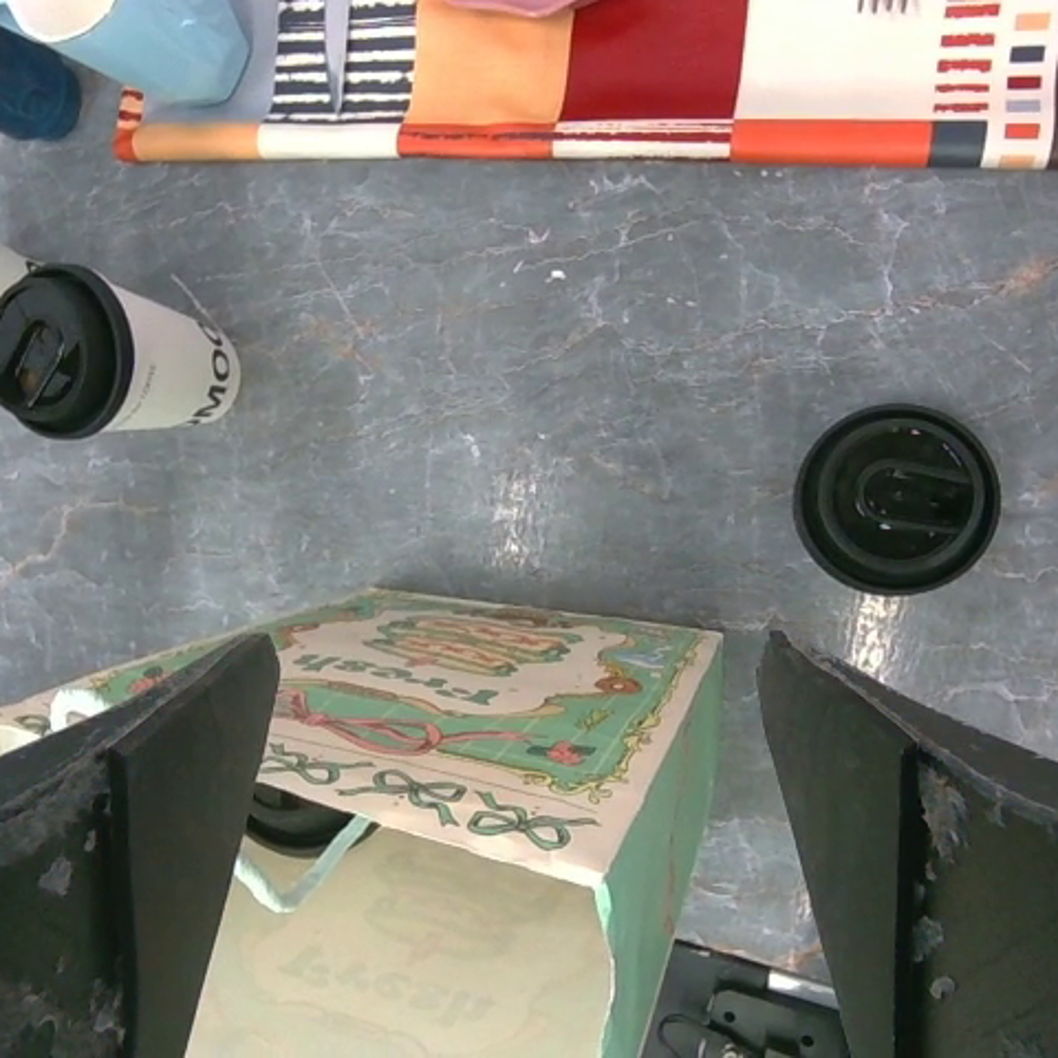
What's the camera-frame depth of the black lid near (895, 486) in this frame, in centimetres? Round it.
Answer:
Estimated at 39 cm.
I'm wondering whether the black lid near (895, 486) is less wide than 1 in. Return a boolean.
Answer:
false
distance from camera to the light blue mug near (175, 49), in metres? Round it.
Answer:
Estimated at 0.46 m.
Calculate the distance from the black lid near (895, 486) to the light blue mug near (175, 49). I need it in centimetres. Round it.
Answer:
Approximately 44 cm.
